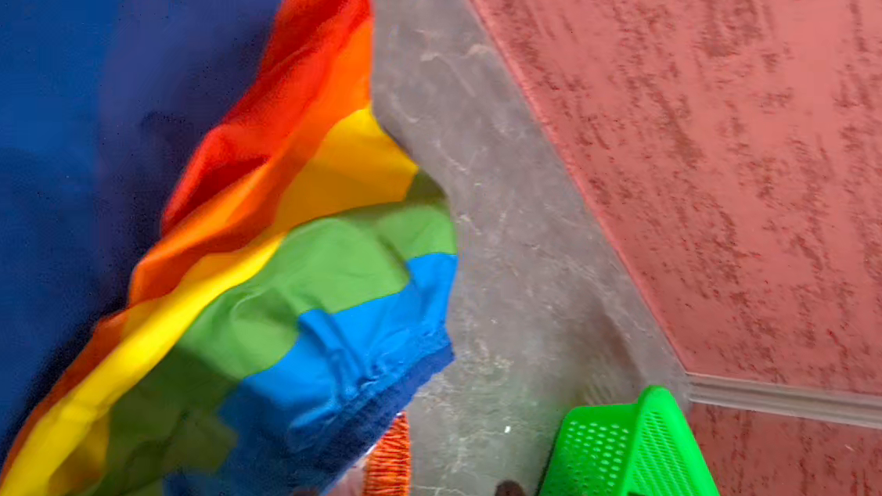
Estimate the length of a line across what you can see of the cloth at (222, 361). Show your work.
Actual size ≈ 14.0 cm
Endpoints: (126, 307), (371, 446)
Apparent size = sqrt((371 - 126)^2 + (446 - 307)^2) = 282 px
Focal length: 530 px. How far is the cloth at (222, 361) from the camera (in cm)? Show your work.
Distance from the camera = focal length * actual size / apparent size = 530 * 14.0 / 282 = 26.3 cm
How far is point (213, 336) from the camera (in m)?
0.24
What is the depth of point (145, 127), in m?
0.26
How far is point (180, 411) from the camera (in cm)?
24.5
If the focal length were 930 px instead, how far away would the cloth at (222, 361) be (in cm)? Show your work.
Distance from the camera = focal length * actual size / apparent size = 930 * 14.0 / 282 = 46.2 cm
